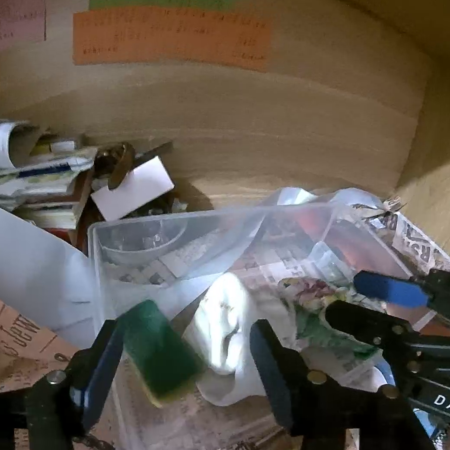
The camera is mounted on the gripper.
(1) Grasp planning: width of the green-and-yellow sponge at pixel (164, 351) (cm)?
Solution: 3.5 centimetres
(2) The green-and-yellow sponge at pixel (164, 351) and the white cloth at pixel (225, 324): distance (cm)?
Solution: 4.2 centimetres
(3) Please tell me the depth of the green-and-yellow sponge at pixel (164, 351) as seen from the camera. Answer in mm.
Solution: 157 millimetres
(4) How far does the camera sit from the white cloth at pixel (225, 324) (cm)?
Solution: 14.7 centimetres
